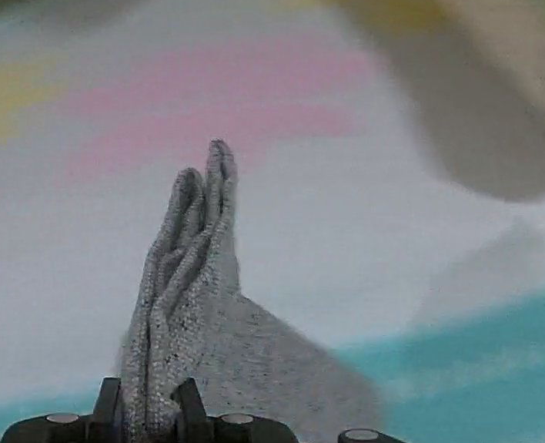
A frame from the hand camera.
**Question:** Farther one, the surface at column 307, row 135 or the surface at column 440, row 28?
**Answer:** surface at column 440, row 28

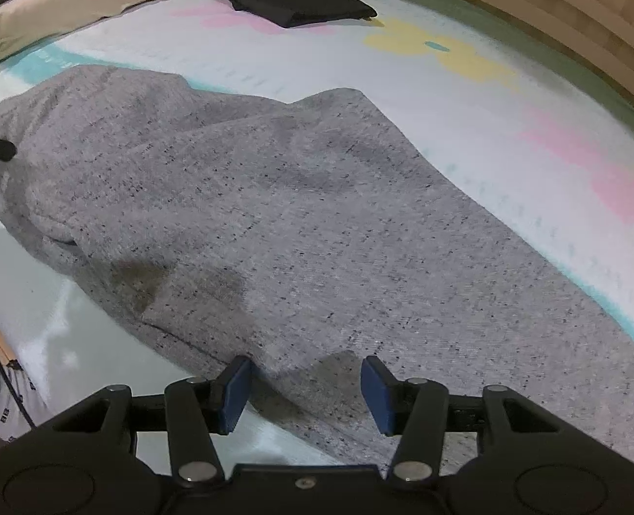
**Question:** Farther one, the surface at column 201, row 55 or the surface at column 448, row 279?
**Answer:** surface at column 201, row 55

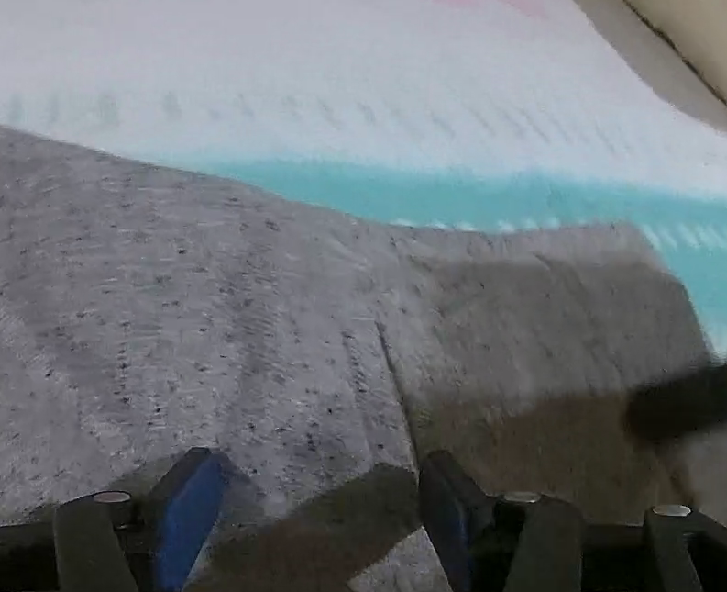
**Question:** Farther one, the surface at column 70, row 462 or the surface at column 195, row 38?
**Answer:** surface at column 195, row 38

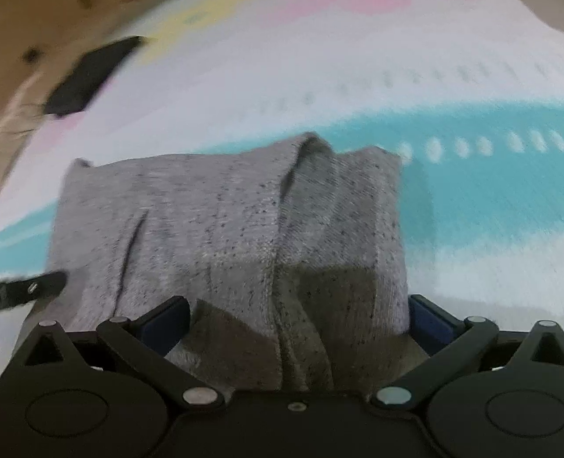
**Question:** Farther one, the surface at column 519, row 147 or the surface at column 388, row 251?
**Answer:** surface at column 519, row 147

